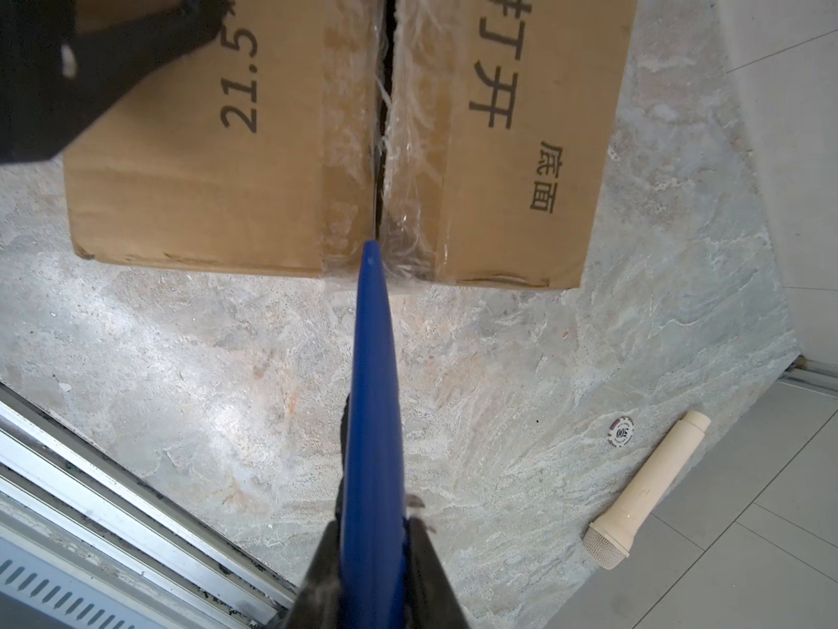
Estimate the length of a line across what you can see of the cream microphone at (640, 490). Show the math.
Real size ≈ 23.3 cm
Endpoints: (595, 561), (691, 411)
Apparent size = √((691 - 595)² + (561 - 411)²) = 178 px
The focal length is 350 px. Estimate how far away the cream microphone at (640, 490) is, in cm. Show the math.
Distance = focal length × real size / apparent size = 350 × 23.3 / 178 = 45.8 cm
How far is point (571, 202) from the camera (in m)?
0.156
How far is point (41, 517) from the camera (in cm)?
29.9
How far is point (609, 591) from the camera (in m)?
0.546
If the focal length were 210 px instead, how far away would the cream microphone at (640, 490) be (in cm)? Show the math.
Distance = focal length × real size / apparent size = 210 × 23.3 / 178 = 27.5 cm
